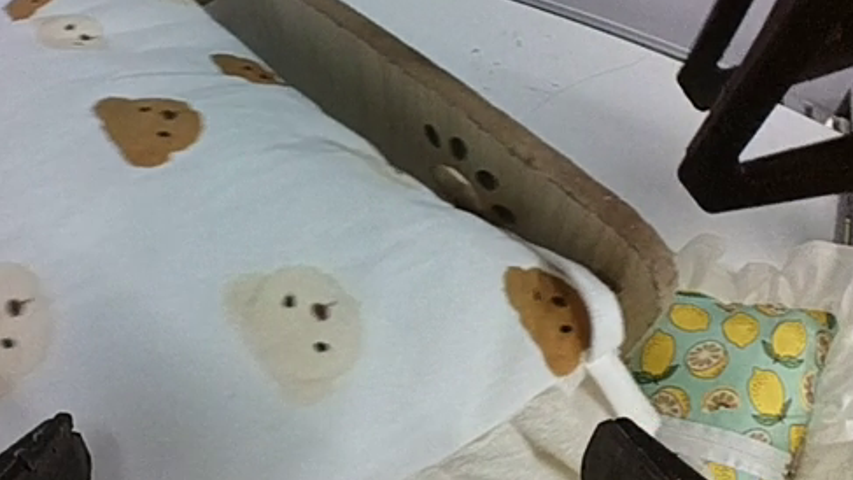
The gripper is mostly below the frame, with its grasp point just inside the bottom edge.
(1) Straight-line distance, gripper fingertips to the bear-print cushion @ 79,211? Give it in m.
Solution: 0.116
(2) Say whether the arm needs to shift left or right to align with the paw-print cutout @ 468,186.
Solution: right
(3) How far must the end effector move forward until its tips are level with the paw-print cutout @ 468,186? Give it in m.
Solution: 0.162
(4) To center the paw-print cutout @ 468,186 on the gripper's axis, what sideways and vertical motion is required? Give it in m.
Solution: 0.055 right; 0.031 down
